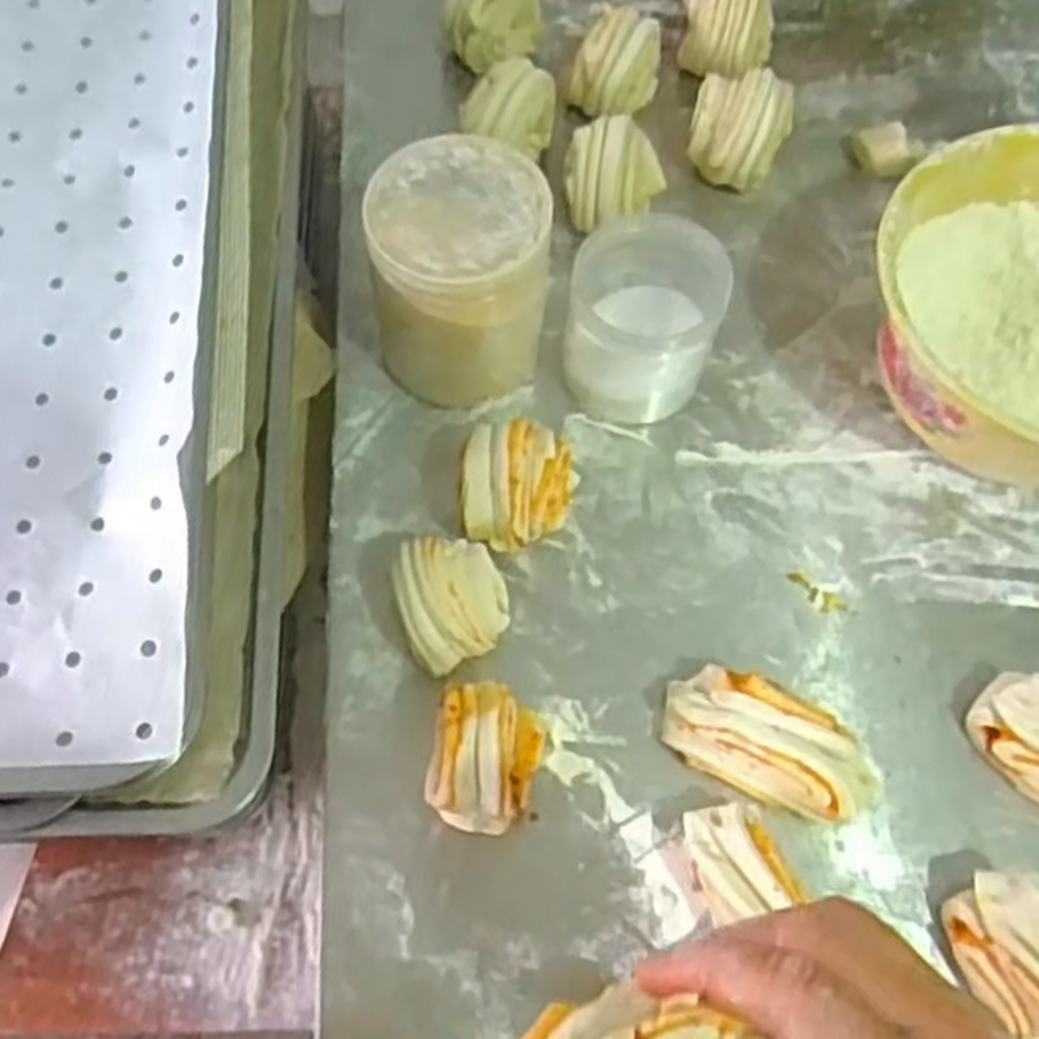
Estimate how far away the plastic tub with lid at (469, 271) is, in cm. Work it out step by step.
Endpoints: (456, 133), (456, 407)
Real size ≈ 15.5 cm
Size in the image = 407 − 133 = 274 px
Focal length ≈ 1060 px
Distance from the camera = focal length × real size ÷ size in the image = 1060 × 15.5 ÷ 274 = 60.0 cm
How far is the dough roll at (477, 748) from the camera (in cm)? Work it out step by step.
Endpoints: (485, 681), (485, 835)
Real size ≈ 7.4 cm
Size in the image = 835 − 681 = 154 px
Distance from the camera = focal length × real size ÷ size in the image = 1060 × 7.4 ÷ 154 = 50.9 cm
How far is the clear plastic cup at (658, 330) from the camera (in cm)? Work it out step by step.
Endpoints: (647, 213), (647, 424)
Real size ≈ 11.8 cm
Size in the image = 424 − 213 = 211 px
Distance from the camera = focal length × real size ÷ size in the image = 1060 × 11.8 ÷ 211 = 59.3 cm
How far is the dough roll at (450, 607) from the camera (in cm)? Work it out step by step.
Endpoints: (442, 536), (442, 677)
Real size ≈ 7.3 cm
Size in the image = 677 − 536 = 141 px
Distance from the camera = focal length × real size ÷ size in the image = 1060 × 7.3 ÷ 141 = 54.9 cm
